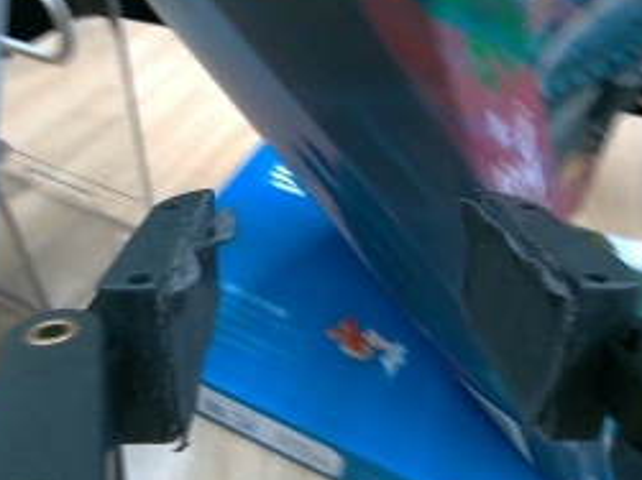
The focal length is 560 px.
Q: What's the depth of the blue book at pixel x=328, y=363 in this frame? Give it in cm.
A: Approximately 22.4 cm.
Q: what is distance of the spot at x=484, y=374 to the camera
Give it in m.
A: Its depth is about 0.189 m.
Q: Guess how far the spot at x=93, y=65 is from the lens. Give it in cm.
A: I'd say 26.3 cm.
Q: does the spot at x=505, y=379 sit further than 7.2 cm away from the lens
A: Yes.
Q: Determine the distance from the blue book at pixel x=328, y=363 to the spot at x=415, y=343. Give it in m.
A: I'd say 0.039 m.
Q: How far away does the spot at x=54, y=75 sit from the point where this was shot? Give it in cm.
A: Roughly 28.0 cm.
